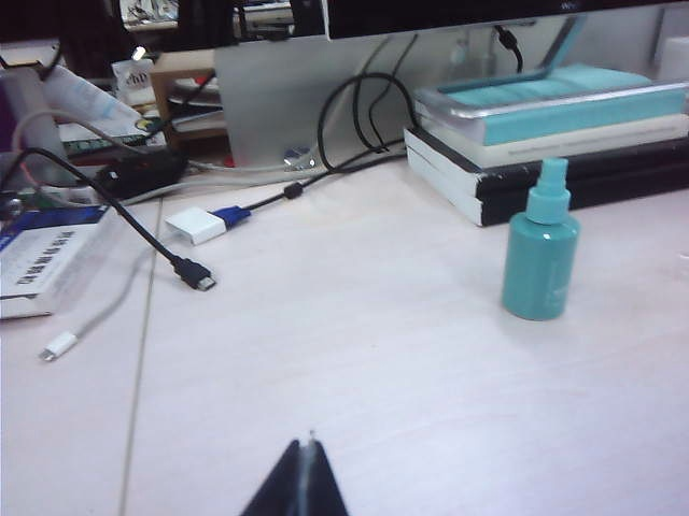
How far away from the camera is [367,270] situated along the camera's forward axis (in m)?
0.438

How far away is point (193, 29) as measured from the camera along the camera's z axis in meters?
1.541

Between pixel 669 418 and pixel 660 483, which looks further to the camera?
pixel 669 418

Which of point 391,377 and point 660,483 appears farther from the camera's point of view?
point 391,377

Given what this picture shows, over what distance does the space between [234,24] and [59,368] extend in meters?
1.663

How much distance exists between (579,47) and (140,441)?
76.0 centimetres

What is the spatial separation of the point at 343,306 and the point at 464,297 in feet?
0.319

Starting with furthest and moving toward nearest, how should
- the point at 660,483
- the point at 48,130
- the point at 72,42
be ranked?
the point at 72,42 → the point at 48,130 → the point at 660,483

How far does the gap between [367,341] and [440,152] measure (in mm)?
287

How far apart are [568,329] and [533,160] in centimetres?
22.3

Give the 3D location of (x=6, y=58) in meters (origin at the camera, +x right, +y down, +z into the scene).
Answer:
(-0.452, -0.262, 0.634)

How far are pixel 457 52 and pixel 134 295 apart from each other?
472 mm

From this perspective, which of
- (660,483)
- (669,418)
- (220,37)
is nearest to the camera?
(660,483)

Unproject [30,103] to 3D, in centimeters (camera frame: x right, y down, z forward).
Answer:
(-36.9, -17.8, 56.0)

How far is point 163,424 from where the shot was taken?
300 mm

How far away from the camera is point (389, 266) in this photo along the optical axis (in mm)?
441

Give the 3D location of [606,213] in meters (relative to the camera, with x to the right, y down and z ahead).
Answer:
(0.259, -0.047, 0.503)

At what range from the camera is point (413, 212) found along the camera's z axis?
0.535 meters

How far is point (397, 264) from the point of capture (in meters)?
0.442

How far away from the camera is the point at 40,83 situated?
1.857 feet

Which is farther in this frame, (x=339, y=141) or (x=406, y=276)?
(x=339, y=141)

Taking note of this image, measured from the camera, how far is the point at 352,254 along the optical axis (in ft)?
1.526

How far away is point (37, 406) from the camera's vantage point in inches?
12.54
